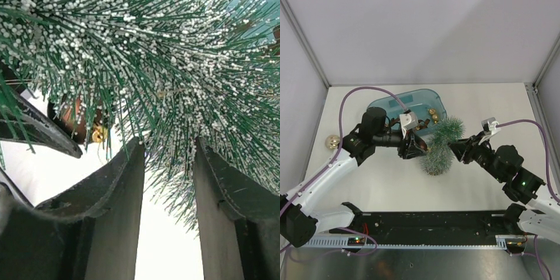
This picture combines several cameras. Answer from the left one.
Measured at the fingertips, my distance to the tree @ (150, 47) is 5 centimetres.
